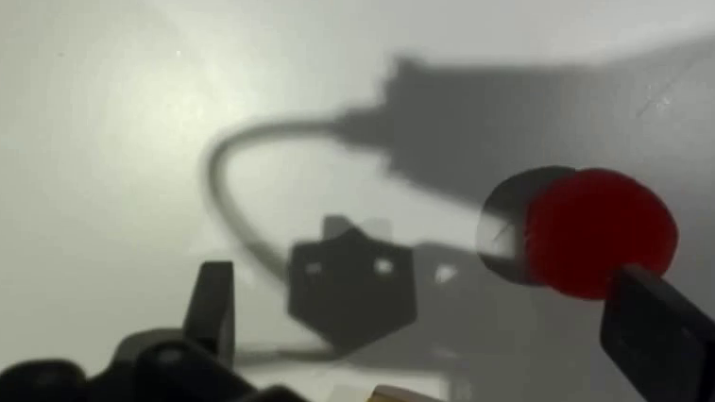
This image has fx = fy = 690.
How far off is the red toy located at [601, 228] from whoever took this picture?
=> Around 22.5cm.
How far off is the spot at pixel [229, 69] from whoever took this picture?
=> Around 25.3cm.
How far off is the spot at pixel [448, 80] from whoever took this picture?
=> Around 25.6cm.
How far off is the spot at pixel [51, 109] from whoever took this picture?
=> Around 25.4cm.
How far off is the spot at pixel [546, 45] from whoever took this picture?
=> Around 25.5cm.
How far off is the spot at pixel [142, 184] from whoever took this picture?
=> Around 25.8cm.
